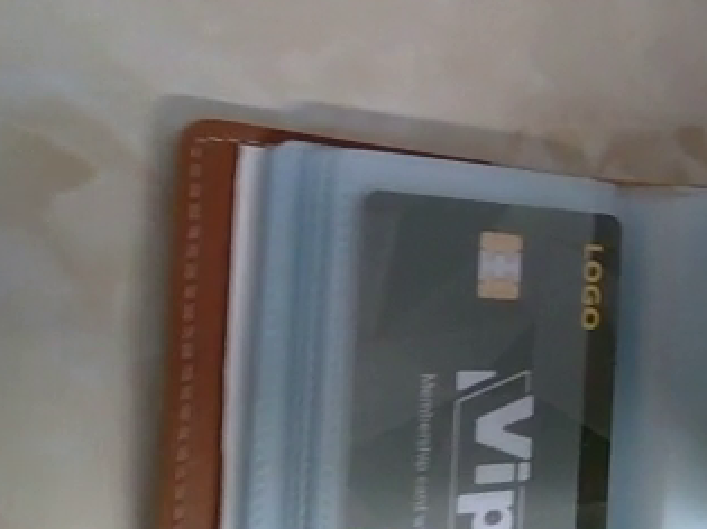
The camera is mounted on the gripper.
Query: depth of the spot at pixel [694, 36] relative to the spot at pixel [613, 357], how much more
Give it in cm.
Result: Close to 3.1 centimeters.
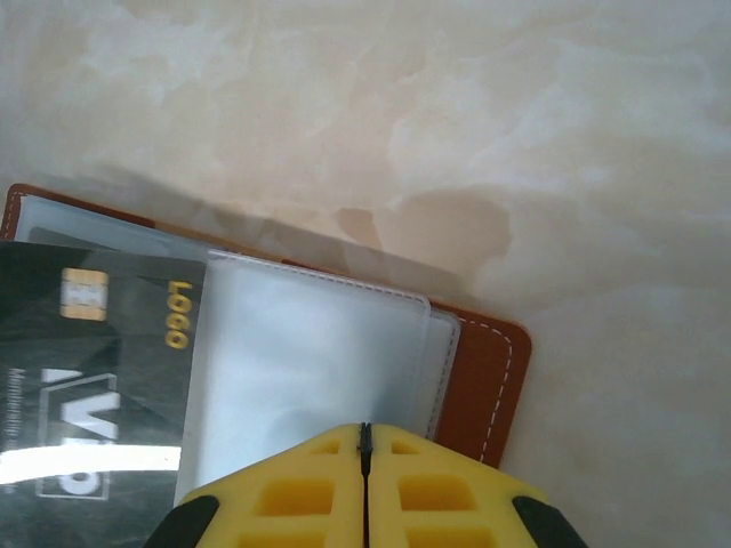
Query: depth of the spot at pixel [231, 199] relative to the spot at pixel [66, 376], how much more
Give it in cm.
Result: Close to 2.0 centimeters.
